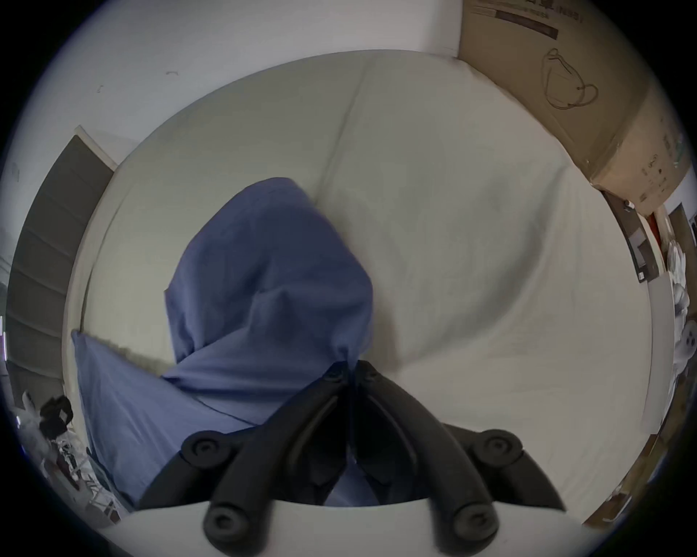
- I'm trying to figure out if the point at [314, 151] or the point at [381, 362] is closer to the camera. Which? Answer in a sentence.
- Pretty sure it's the point at [381, 362].
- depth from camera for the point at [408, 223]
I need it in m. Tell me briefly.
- Looks like 0.137m.
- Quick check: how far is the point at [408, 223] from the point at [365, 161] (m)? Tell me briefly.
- About 0.074m, straight-line.
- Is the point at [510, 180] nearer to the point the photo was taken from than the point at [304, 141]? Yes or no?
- yes
